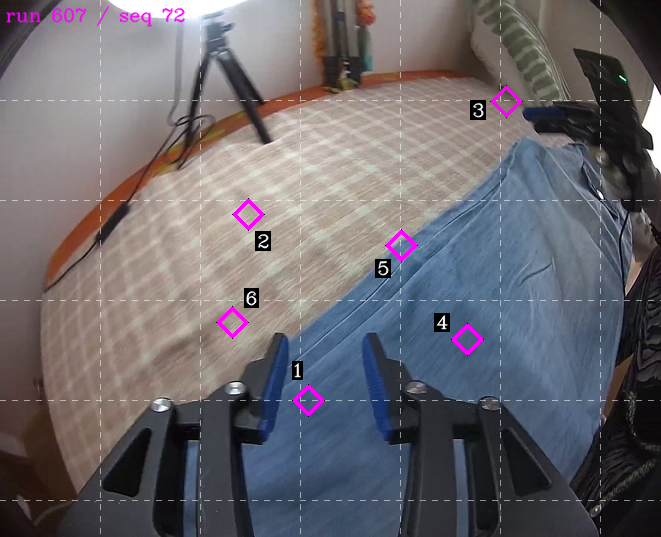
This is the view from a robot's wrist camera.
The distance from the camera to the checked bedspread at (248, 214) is 10.2 inches.
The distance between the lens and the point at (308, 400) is 5.5 inches.
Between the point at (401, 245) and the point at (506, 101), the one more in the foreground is the point at (401, 245).
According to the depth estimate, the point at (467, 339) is 6.4 inches from the camera.
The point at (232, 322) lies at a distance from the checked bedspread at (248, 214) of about 4.7 inches.
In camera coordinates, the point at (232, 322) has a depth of 7.9 inches.
